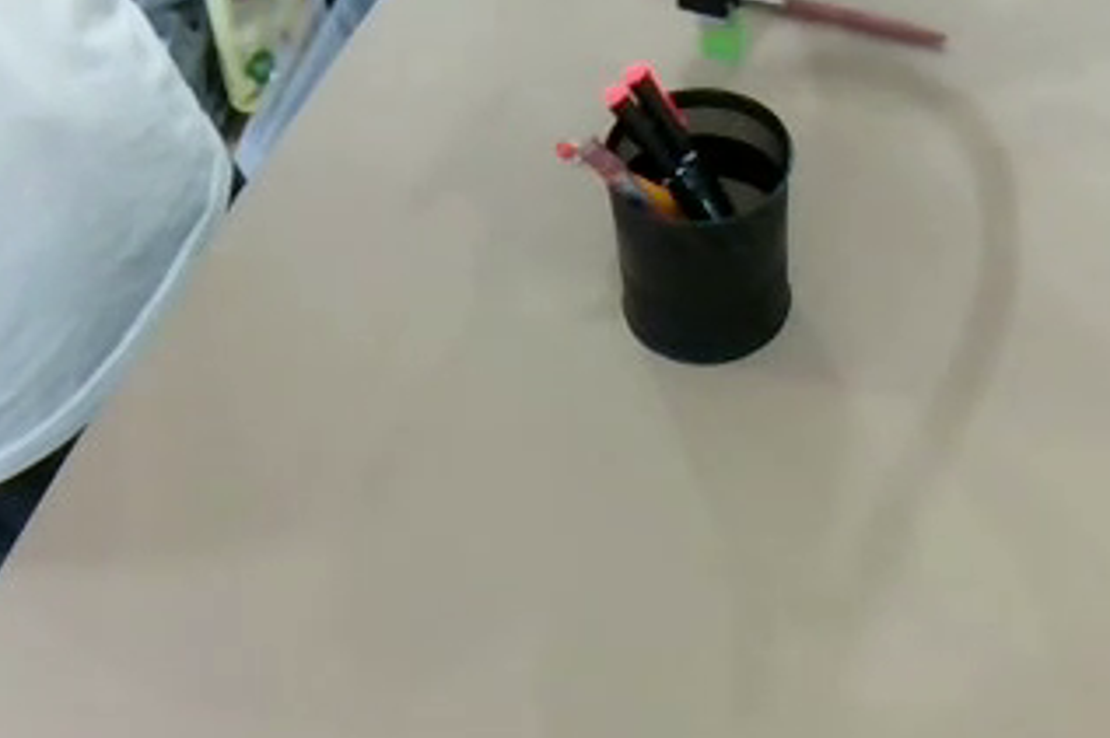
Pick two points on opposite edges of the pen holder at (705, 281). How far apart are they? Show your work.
True span ≈ 7.3 cm
Edges: (618, 225), (786, 225)
Span in pixels = 786 - 618 = 168 px
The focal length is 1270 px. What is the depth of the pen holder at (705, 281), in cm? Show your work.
Distance from the camera = focal length × true span / span in pixels = 1270 × 7.3 / 168 = 55.2 cm
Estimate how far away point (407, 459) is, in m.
0.595
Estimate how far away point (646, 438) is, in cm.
58.0
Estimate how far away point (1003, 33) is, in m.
0.669
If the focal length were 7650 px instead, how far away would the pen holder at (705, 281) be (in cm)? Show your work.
Distance from the camera = focal length × true span / span in pixels = 7650 × 7.3 / 168 = 332.4 cm
